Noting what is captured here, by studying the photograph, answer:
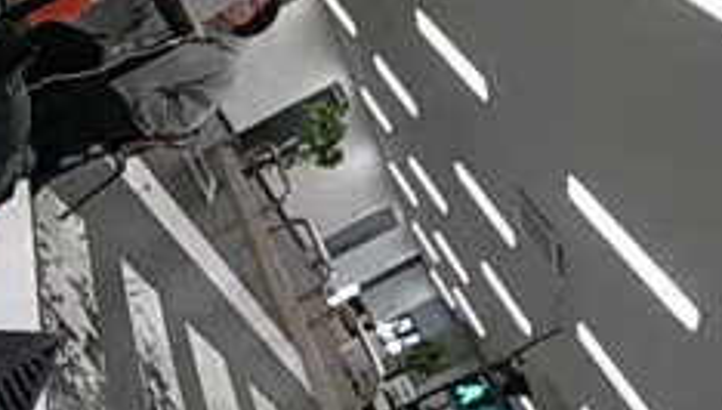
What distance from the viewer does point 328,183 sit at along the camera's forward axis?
8.508m

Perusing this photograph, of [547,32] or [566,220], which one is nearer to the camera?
[547,32]

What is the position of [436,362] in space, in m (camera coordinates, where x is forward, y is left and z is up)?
(8.770, -0.925, -1.964)

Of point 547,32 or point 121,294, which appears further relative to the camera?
point 547,32

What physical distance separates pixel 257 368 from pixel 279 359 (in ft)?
3.606

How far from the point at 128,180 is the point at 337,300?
4.811 m

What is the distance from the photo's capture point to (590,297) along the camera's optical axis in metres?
5.932

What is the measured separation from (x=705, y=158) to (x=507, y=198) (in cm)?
309.9

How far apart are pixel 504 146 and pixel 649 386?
225.9cm

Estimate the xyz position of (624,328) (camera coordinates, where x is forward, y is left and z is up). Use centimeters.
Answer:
(562.6, -207.6, -96.6)

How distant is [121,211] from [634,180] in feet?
9.809

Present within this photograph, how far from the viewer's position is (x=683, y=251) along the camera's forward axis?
402.8cm

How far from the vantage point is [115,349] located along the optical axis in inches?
108.97

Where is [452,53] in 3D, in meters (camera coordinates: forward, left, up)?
(5.627, -0.756, 1.275)

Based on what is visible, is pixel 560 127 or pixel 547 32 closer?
pixel 547 32

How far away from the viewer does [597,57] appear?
375.2 centimetres

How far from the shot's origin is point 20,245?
697mm

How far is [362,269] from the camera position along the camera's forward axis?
341.26 inches

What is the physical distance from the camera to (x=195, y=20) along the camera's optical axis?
1.838 metres

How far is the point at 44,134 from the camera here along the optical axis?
2185 mm

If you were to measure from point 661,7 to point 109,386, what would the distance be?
9.233ft

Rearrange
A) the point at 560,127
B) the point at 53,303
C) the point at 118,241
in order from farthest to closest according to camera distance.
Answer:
the point at 560,127, the point at 118,241, the point at 53,303

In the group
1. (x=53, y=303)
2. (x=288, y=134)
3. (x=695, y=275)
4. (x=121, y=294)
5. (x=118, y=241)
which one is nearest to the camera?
(x=53, y=303)
